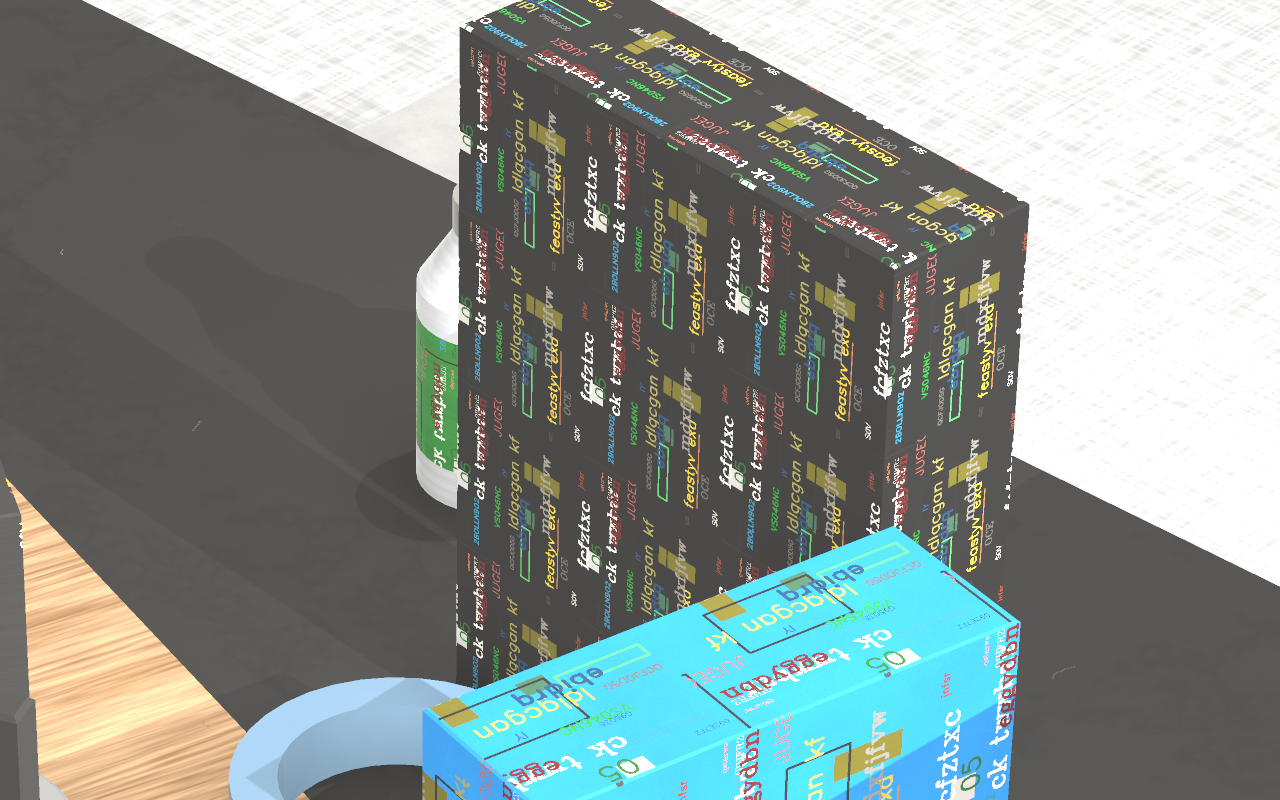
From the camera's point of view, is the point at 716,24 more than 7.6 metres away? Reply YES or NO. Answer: NO.
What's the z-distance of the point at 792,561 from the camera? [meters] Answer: 1.70 metres.
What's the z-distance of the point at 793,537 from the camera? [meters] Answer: 1.70 metres.
